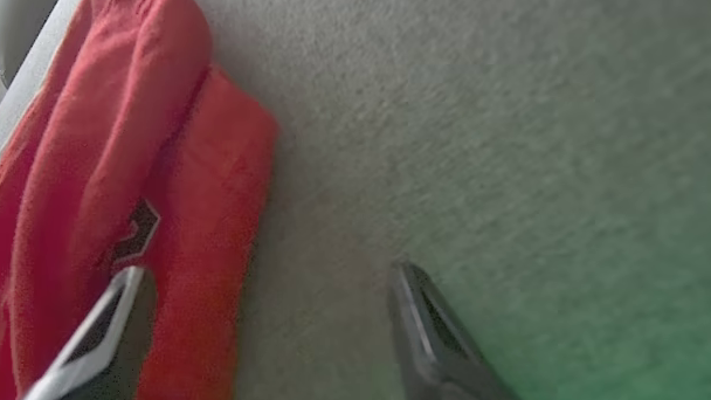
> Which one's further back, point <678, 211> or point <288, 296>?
point <288, 296>
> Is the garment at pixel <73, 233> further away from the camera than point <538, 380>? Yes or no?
yes
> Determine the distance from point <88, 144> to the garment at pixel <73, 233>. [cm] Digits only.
2.4
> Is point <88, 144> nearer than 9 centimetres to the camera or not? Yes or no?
no
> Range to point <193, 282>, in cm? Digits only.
12.7
